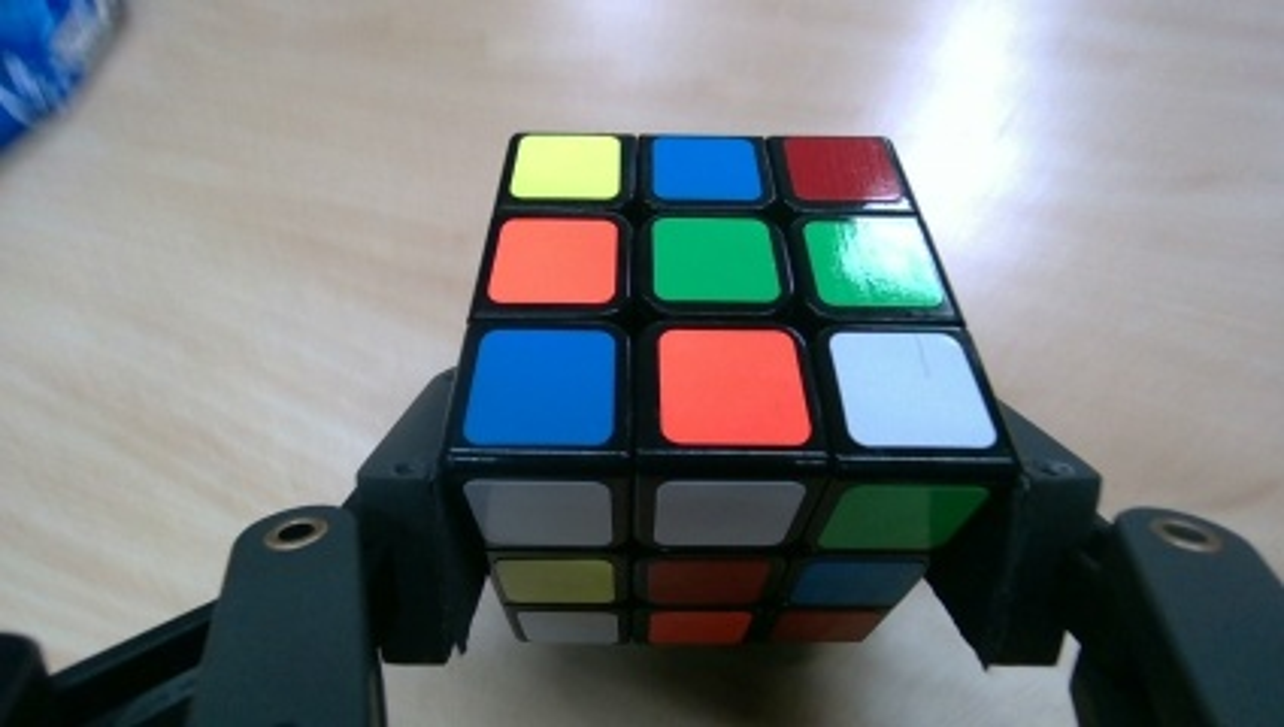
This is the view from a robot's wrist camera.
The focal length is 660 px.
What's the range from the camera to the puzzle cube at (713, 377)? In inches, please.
2.9 in

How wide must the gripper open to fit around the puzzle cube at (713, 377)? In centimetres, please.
6.0 cm

